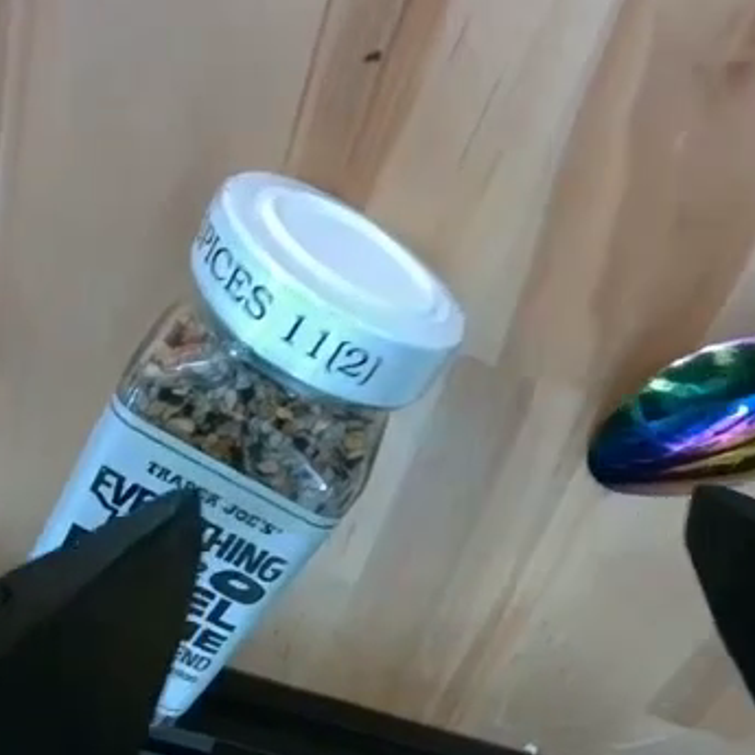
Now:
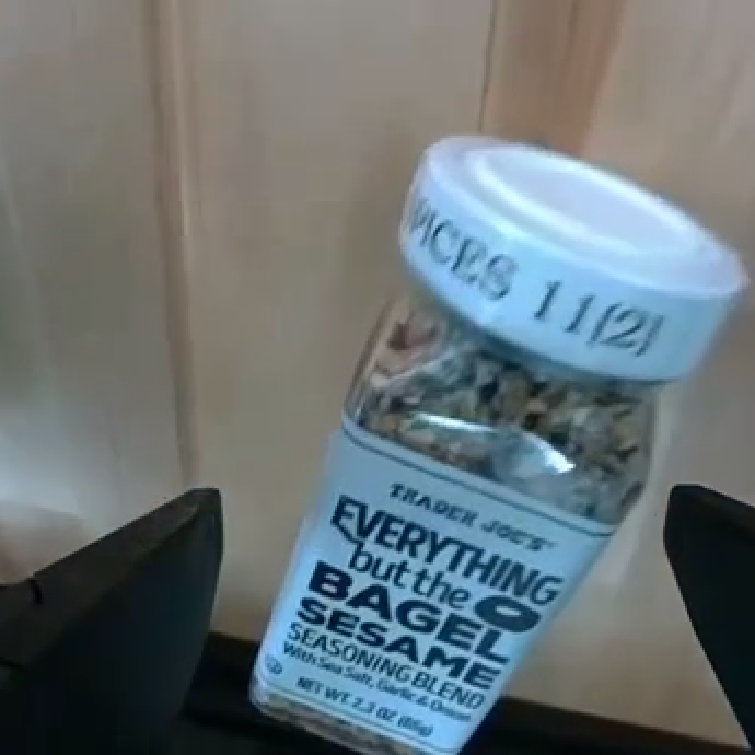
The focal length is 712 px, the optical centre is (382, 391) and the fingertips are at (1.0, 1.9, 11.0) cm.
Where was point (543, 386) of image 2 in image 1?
[292, 397]
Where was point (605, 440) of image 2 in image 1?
[337, 449]
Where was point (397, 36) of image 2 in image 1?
[223, 71]
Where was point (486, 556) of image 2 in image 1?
[224, 535]
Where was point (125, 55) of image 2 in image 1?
out of view
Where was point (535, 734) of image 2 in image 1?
[243, 702]
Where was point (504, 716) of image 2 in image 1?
[223, 682]
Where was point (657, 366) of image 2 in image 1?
[376, 396]
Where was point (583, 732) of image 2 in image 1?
[295, 705]
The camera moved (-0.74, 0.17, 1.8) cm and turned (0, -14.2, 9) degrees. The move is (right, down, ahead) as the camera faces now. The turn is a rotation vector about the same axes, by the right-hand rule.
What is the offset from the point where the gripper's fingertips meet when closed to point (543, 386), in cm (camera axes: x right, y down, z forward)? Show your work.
Match in image 1: (292, 397)
Lens distortion: small
Without the rotation = (292, 397) rotated by (0, 14.2, -9) degrees = (471, 397)
Disparity in x = 471 - 543 = -72 px
Pixels from centre = 471 - 382 = 89 px
Depth = (focal length * move right - pixels from centre * move ahead) / disparity = (712 * (-0.74) - 89 * 1.8) / (-72) = (-526.88 - 160.2) / (-72) = -687.08 / (-72) = 9.5 cm
Right of the camera = (x - centre x) * depth / focal length = (543 - 382) * 9.5 / 712 = 2.1 cm
Down from the camera = (y - centre y) * depth / focal length = (386 - 391) * 9.5 / 712 = -0.1 cm
Offset = (right, down, depth) - fingertips = (2.1, -0.1, 9.5) - (1.0, 1.9, 11.0) = (1.1, -2.0, -1.5) cm
Would the fingertips close on that exact spot? no
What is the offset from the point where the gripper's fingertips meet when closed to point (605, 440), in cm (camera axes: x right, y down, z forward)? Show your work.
Match in image 1: (337, 449)
Lens distortion: small
Without the rotation = (337, 449) rotated by (0, 14.2, -9) degrees = (524, 442)
Disparity in x = 524 - 605 = -81 px
Pixels from centre = 524 - 382 = 142 px
Depth = (focal length * move right - pixels from centre * move ahead) / disparity = (712 * (-0.74) - 142 * 1.8) / (-81) = (-526.88 - 255.6) / (-81) = -782.48 / (-81) = 9.7 cm
Right of the camera = (x - centre x) * depth / focal length = (605 - 382) * 9.7 / 712 = 3.0 cm
Down from the camera = (y - centre y) * depth / focal length = (440 - 391) * 9.7 / 712 = 0.7 cm
Offset = (right, down, depth) - fingertips = (3.0, 0.7, 9.7) - (1.0, 1.9, 11.0) = (2.0, -1.2, -1.3) cm
Would the fingertips close on that exact spot? maybe
